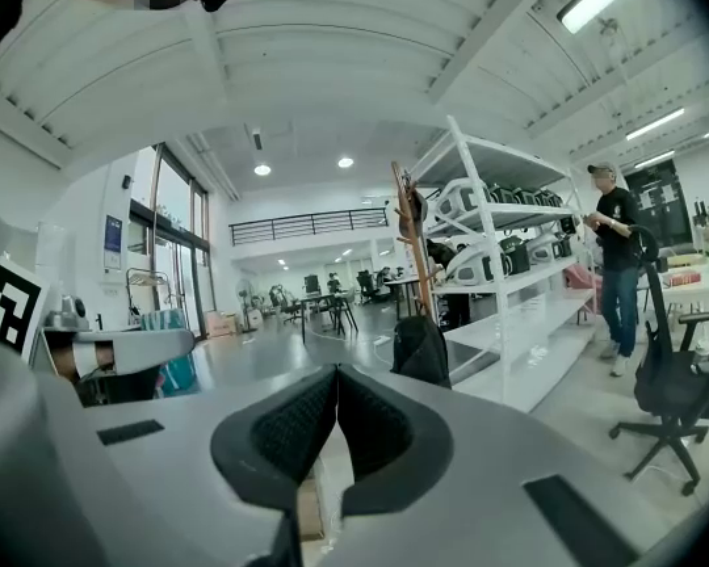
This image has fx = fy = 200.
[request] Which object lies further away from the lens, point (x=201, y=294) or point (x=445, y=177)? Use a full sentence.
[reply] Of the two, point (x=201, y=294) and point (x=445, y=177), the farther is point (x=201, y=294).
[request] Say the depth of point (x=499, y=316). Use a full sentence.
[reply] The camera sees point (x=499, y=316) at a depth of 0.90 meters.
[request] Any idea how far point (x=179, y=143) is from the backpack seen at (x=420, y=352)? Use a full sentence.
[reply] The 3D distance between point (x=179, y=143) and the backpack seen at (x=420, y=352) comes to 5.58 meters.
